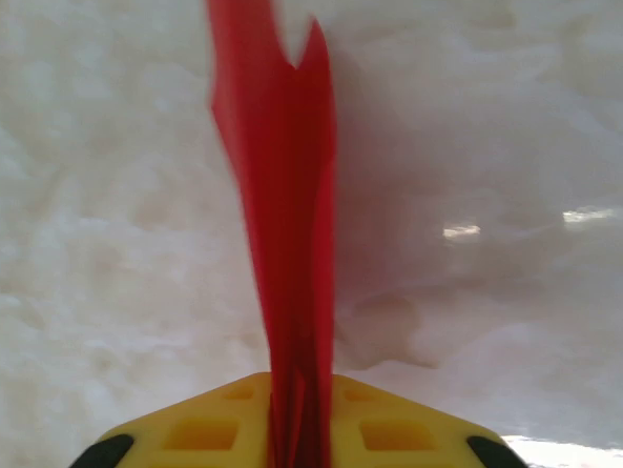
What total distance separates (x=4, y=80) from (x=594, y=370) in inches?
11.95

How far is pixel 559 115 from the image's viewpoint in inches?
4.82

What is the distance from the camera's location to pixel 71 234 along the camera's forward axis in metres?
0.214

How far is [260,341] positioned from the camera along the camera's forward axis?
0.172 meters

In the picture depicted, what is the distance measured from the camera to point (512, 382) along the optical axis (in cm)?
13.4

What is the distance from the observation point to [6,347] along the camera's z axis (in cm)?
25.0

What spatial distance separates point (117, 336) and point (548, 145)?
20.5 cm

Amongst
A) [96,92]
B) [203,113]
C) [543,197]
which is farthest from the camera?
[96,92]

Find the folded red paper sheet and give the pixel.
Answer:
(283,197)

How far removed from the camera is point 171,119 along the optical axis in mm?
180

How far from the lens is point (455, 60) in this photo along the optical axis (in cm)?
13.2

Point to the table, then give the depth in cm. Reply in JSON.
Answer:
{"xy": [514, 144], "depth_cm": 12.8}

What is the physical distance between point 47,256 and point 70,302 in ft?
0.098

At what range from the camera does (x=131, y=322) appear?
0.202 m

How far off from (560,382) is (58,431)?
262 millimetres

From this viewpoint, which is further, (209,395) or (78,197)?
(78,197)

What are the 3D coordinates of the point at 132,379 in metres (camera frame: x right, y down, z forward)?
(-0.091, 0.074, 0.206)

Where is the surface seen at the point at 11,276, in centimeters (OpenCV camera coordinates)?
(-18.2, 2.5, 24.1)

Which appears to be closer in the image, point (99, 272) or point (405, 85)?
point (405, 85)
